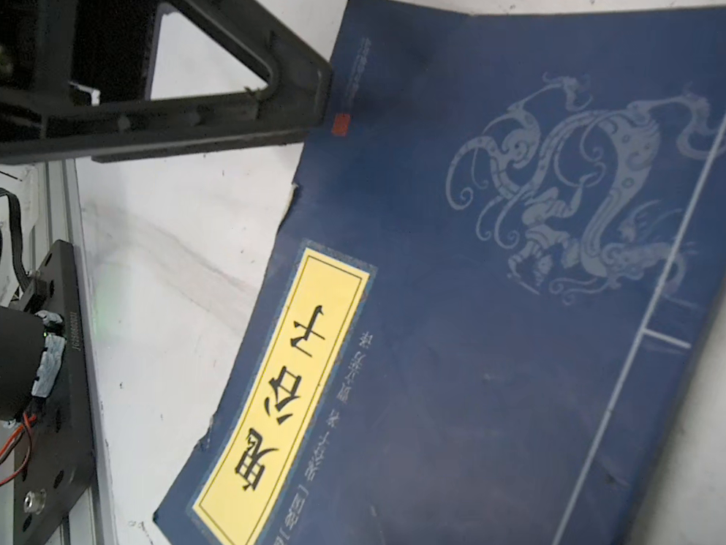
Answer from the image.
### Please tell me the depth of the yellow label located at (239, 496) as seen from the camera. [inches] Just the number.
6.8

